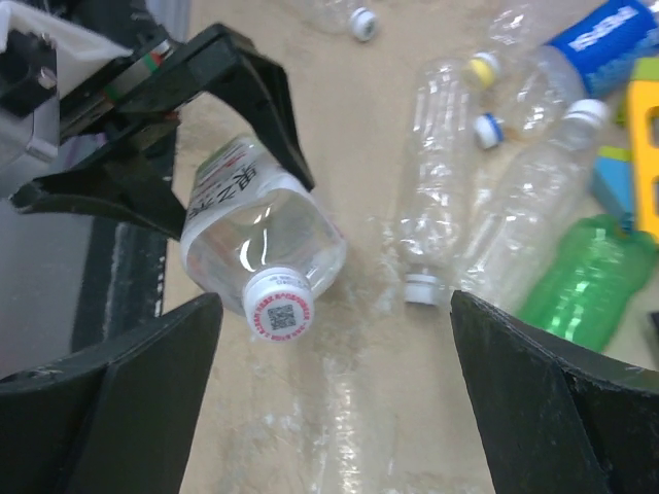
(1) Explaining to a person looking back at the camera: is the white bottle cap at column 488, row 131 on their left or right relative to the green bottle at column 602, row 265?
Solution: Right.
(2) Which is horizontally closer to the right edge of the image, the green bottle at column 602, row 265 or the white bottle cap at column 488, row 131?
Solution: The green bottle.
